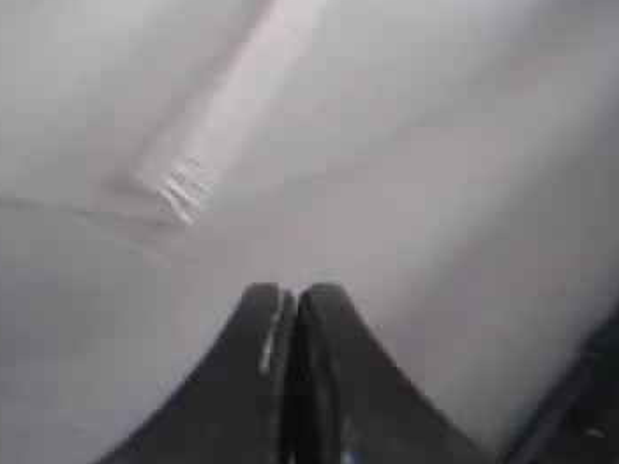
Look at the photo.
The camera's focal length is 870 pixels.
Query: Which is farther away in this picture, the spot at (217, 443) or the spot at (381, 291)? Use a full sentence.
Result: Of the spot at (217, 443) and the spot at (381, 291), the one sitting further away is the spot at (381, 291).
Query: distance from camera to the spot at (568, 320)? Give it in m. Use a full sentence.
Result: Along the camera's viewing axis, the spot at (568, 320) is 1.157 m out.
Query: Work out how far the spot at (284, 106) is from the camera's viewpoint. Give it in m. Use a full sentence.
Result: From the lens, the spot at (284, 106) is about 1.104 m away.
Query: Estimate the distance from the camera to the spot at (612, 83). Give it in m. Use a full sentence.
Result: The scene depth at the spot at (612, 83) is 1.126 m.
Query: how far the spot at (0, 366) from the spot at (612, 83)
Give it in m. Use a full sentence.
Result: In the real scene, the spot at (0, 366) and the spot at (612, 83) are separated by 0.865 m, point to point.
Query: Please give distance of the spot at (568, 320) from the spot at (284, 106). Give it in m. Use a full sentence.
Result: The distance separating the spot at (568, 320) and the spot at (284, 106) is roughly 0.460 m.
